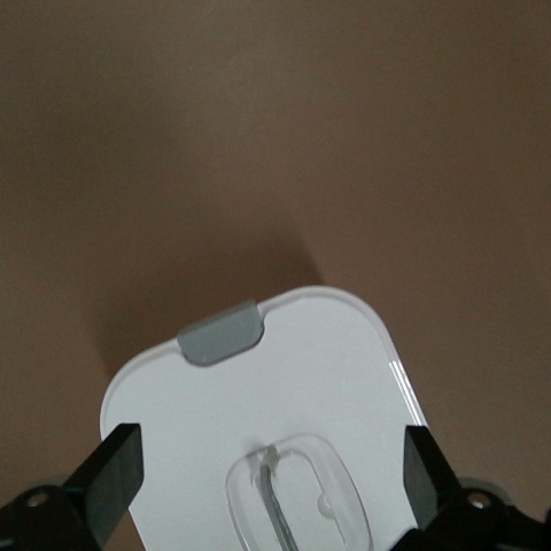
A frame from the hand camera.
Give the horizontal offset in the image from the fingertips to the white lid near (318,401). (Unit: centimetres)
Right: 2.4 cm.
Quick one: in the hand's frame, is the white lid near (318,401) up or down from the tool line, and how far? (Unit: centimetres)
Down: 4.6 cm.
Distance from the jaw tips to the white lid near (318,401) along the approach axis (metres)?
0.175 m.
